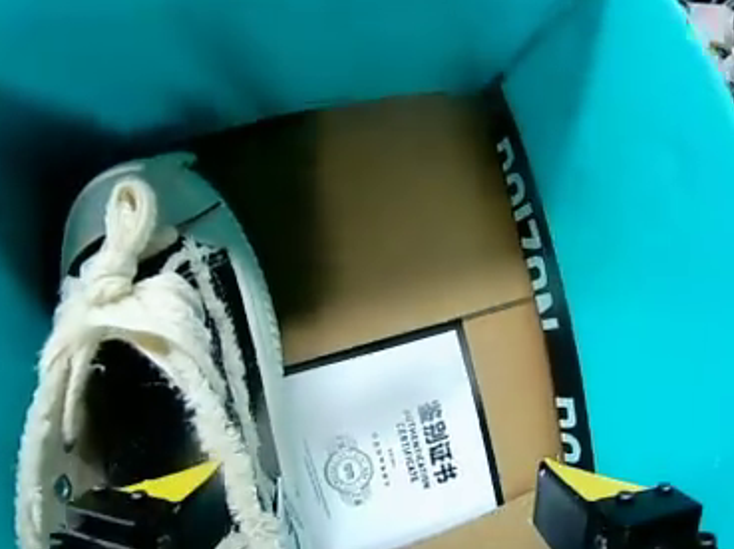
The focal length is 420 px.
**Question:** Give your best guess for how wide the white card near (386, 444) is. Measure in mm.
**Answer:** 102 millimeters

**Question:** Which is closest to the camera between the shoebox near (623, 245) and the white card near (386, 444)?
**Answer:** the shoebox

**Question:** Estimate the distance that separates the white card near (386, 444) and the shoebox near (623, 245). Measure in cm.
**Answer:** 15.6 centimeters

